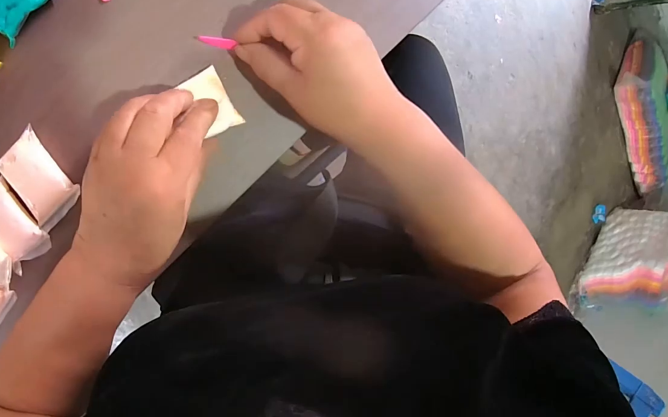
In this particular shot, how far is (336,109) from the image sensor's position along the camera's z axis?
239mm

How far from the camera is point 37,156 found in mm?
214

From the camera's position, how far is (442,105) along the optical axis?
49.1 cm

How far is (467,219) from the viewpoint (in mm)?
272

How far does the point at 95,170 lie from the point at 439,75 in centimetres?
45.8

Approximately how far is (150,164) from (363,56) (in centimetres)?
15.5

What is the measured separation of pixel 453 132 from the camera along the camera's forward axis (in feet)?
1.610

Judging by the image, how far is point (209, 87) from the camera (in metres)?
0.255

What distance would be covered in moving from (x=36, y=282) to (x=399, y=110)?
0.328 m

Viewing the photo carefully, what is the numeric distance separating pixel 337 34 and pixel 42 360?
11.95 inches

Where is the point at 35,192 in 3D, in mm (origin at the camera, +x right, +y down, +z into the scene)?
(-228, -9, 219)

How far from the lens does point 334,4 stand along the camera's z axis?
0.284 metres

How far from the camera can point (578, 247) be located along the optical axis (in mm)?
1487

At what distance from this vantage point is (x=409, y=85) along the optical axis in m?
0.489

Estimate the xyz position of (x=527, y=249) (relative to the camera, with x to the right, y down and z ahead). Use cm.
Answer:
(16.6, 3.5, 28.4)

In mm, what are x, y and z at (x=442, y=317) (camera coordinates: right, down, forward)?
(74, 72, 232)

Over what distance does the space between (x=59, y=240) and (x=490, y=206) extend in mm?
345
